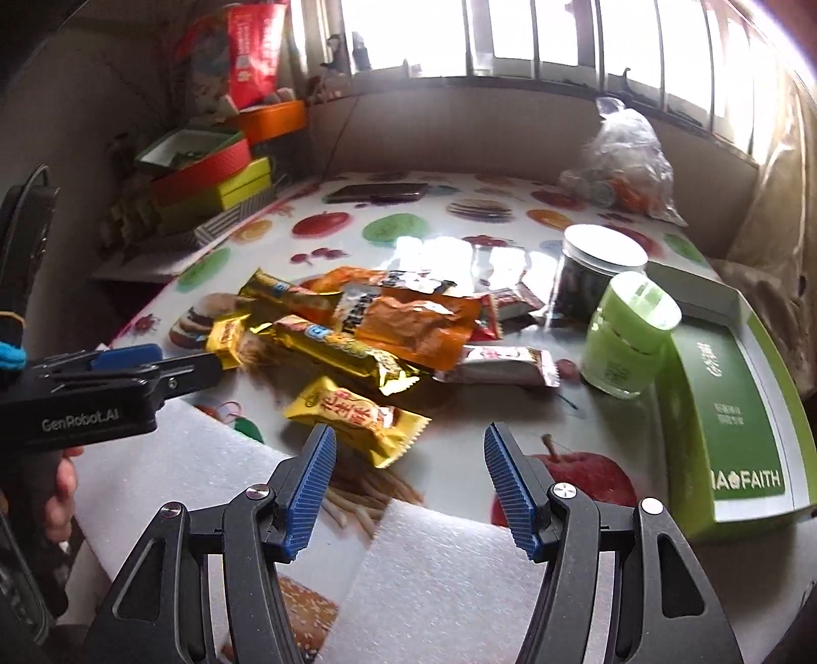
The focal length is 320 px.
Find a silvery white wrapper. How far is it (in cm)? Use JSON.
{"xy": [503, 365], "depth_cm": 17.8}
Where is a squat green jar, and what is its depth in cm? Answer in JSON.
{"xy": [627, 340], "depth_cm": 14.2}
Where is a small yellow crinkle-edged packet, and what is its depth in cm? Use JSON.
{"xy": [357, 417], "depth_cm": 15.9}
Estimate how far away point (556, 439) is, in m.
0.157
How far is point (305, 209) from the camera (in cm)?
47.5
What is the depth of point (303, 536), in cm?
7.3
